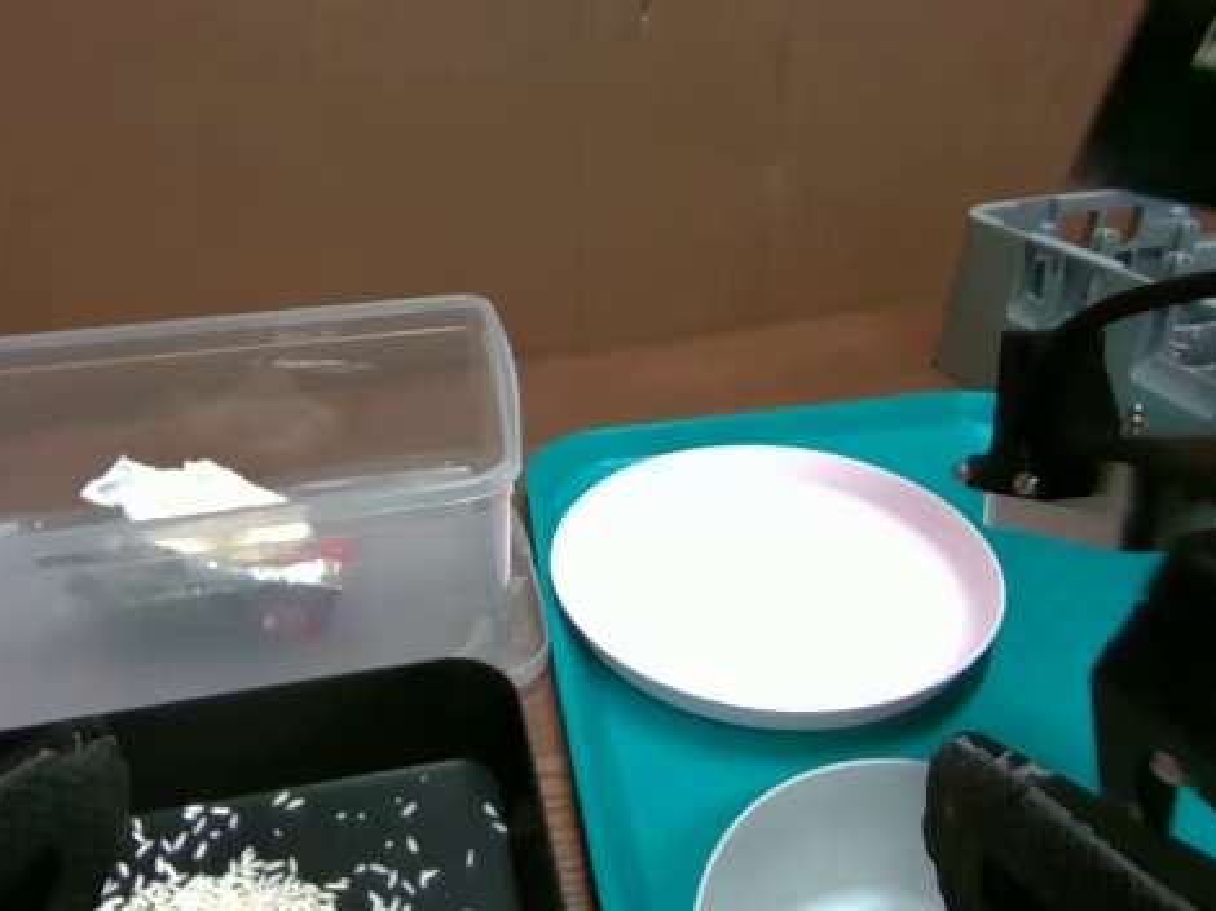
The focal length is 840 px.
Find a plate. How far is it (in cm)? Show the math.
Pixel: (777, 583)
Opposite edges: (554, 587), (1002, 587)
Span in pixels = 1002 − 554 = 448 px
Actual span ≈ 18.1 cm
Depth = focal length × actual span ÷ span in pixels = 840 × 18.1 ÷ 448 = 33.9 cm
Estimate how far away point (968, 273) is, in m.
0.534
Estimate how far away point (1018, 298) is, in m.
0.494
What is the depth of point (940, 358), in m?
0.572
